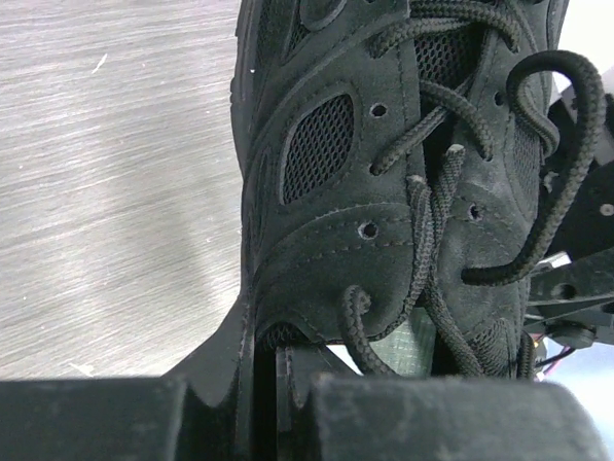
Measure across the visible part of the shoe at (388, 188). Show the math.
Actual size: about 8.3 cm
Edges: (244, 188), (577, 188)
Size in pixels = 577 - 244 = 333 px
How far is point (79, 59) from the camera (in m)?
0.428
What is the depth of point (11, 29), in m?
0.406
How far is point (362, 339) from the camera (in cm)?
8.9
